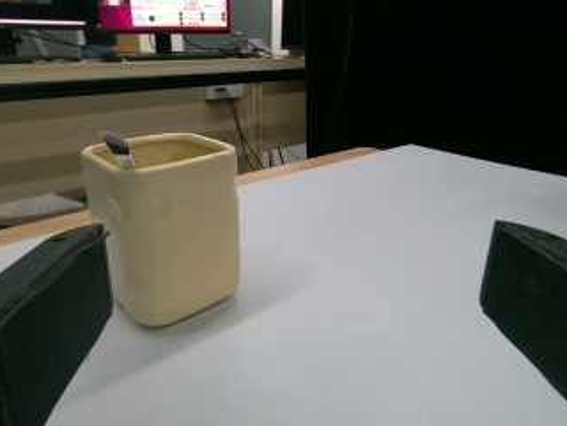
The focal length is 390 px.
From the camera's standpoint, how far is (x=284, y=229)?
39.1 centimetres

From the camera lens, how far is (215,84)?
49.29 inches

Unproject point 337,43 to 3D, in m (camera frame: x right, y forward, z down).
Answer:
(0.209, 1.525, -0.665)

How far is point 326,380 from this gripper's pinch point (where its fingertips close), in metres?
0.134

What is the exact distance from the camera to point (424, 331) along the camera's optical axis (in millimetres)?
256

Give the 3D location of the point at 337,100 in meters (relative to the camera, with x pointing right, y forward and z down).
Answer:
(0.218, 1.596, -0.462)

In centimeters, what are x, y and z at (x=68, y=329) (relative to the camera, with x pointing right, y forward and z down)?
(-4.1, 7.0, 2.2)

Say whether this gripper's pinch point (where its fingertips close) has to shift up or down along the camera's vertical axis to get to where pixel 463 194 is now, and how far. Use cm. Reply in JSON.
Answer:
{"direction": "up", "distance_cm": 3.1}

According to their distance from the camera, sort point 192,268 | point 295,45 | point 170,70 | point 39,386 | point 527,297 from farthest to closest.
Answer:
point 295,45
point 170,70
point 192,268
point 527,297
point 39,386

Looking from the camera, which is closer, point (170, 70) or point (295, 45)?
point (170, 70)

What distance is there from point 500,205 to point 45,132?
52.53 inches

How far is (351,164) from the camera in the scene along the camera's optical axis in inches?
24.20

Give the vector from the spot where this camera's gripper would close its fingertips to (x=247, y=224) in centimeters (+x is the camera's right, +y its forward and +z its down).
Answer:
(-4.0, 28.7, 0.5)

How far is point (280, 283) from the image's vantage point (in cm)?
30.3

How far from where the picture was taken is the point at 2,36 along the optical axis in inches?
56.67

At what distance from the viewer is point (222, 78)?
1.261 metres

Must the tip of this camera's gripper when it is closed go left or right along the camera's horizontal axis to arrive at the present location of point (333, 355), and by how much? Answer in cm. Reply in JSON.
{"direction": "right", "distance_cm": 2.9}

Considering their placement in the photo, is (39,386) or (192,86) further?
(192,86)

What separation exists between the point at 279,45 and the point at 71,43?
1467 mm

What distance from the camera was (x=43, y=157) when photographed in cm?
126.0

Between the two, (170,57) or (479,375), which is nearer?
(479,375)

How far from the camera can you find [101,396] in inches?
7.80

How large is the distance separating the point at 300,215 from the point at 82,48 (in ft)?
5.669

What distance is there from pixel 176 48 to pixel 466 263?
1.961 metres

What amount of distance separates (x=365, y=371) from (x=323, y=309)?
0.195 ft

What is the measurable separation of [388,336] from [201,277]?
0.127 metres

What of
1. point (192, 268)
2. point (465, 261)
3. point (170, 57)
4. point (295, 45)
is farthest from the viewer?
point (295, 45)
